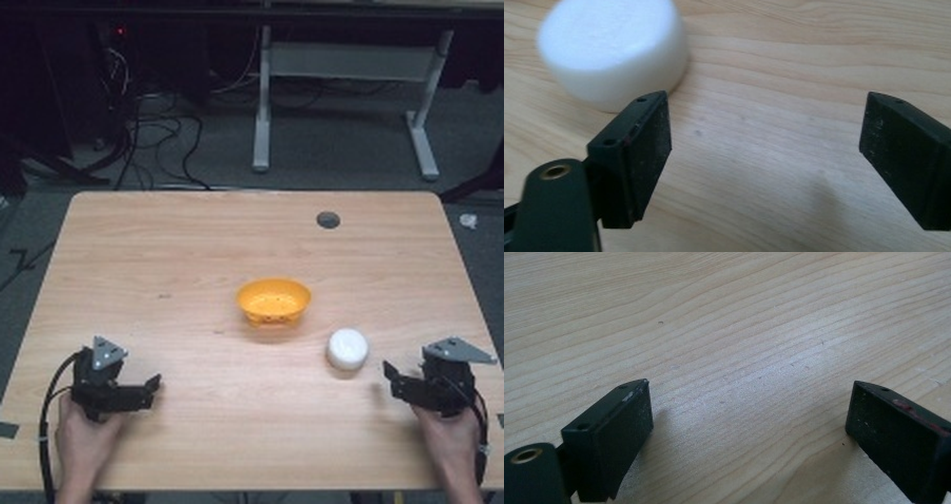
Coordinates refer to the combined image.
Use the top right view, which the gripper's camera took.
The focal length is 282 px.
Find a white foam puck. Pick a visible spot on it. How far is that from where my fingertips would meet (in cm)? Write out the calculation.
Where the fingertips would meet: at (764, 115), depth ~ 11.2 cm
White foam puck: at (611, 41), depth ~ 11.9 cm
Ahead = object depth - fingertip depth = 11.9 - 11.2 = 0.7 cm
Right of the fingertips ~ -6.4 cm
Down from the fingertips ~ -3.1 cm
Distance = sqrt(ahead**2 + right**2 + down**2) = sqrt(0.7**2 + (-6.4)**2 + (-3.1)**2) = 7.1 cm
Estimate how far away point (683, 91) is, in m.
0.15
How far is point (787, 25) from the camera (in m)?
0.17
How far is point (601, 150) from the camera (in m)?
0.06
